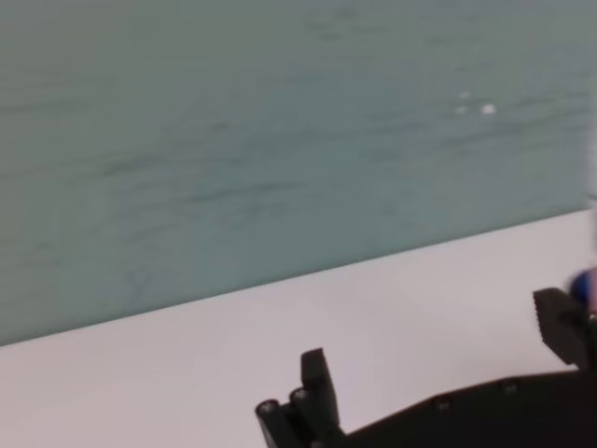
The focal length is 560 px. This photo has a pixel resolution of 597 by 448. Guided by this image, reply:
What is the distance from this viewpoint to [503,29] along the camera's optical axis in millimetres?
509

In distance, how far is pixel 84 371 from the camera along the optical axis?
1.545 ft

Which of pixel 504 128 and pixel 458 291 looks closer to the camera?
pixel 458 291

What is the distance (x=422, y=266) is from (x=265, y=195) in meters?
0.163

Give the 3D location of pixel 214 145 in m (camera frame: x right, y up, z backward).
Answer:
(-0.084, 0.082, -0.514)

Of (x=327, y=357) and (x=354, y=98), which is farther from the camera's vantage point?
(x=354, y=98)

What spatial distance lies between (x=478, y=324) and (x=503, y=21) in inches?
10.87

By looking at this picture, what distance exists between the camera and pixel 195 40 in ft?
1.584

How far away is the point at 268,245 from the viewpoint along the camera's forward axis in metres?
0.553

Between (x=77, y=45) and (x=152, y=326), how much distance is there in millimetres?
254

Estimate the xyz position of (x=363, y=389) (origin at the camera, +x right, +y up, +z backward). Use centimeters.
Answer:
(3.9, -10.3, -37.3)

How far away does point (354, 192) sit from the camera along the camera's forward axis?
0.545 m

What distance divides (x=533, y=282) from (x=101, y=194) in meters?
0.385

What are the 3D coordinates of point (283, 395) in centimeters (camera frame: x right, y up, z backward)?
(-1.5, -11.0, -38.4)

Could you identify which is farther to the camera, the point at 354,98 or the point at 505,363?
the point at 354,98

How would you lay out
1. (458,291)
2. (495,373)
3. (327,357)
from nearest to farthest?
(495,373), (327,357), (458,291)

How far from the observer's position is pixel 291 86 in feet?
1.655

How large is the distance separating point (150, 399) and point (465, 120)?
1.211 feet

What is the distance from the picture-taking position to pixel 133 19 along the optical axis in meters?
0.472

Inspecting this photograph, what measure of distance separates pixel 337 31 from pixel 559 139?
242mm

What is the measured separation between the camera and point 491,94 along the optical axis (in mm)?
528

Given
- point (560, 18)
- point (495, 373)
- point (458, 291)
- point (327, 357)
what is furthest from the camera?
point (560, 18)

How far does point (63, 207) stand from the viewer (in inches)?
20.42
